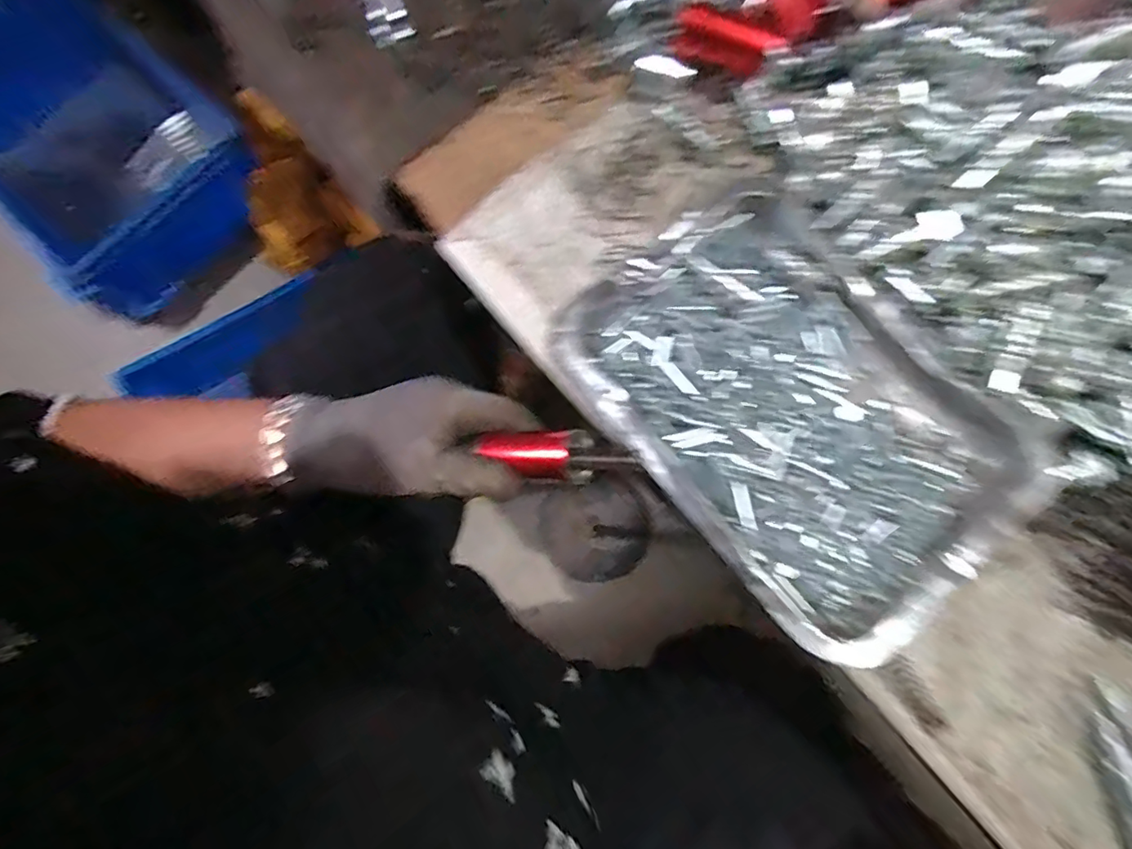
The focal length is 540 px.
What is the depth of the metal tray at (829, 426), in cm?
31.8
